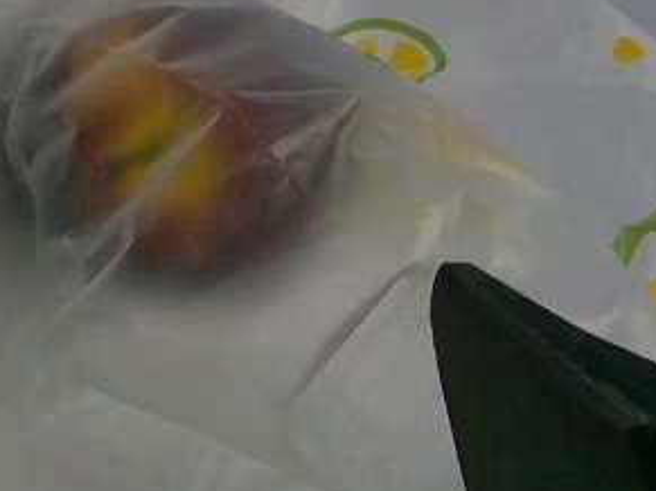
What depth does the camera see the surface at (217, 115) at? ~166 mm
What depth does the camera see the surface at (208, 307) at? ~161 mm
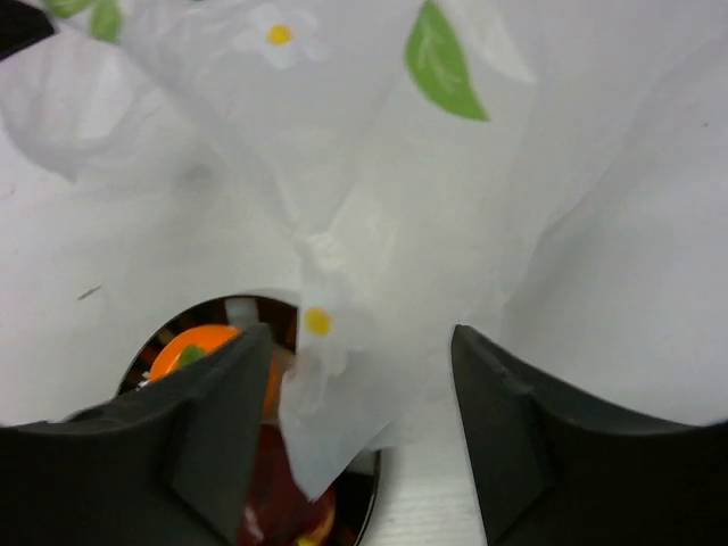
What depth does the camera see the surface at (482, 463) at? ~109 mm
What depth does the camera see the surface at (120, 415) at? ~74 mm
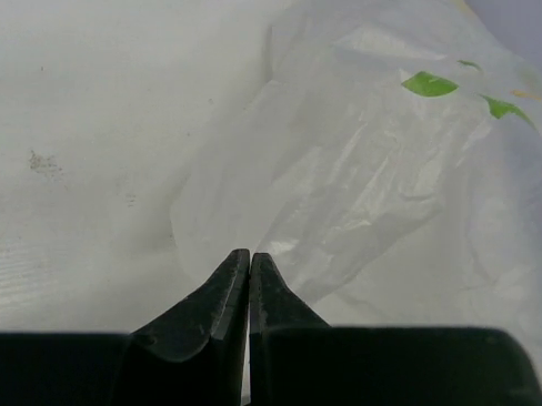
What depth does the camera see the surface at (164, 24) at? ~351 mm
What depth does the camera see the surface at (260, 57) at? ~406 mm
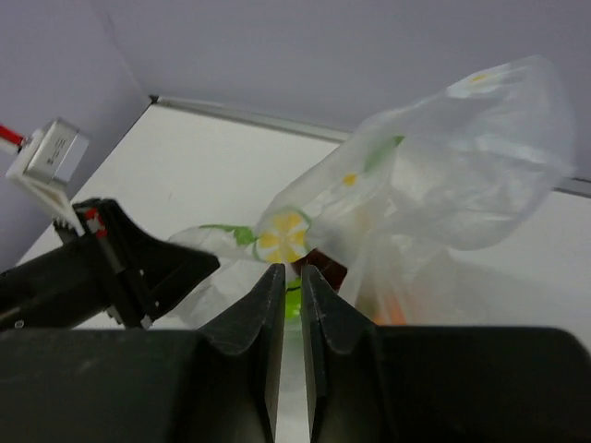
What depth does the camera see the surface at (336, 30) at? ~482 mm
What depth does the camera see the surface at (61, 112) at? ~679 mm
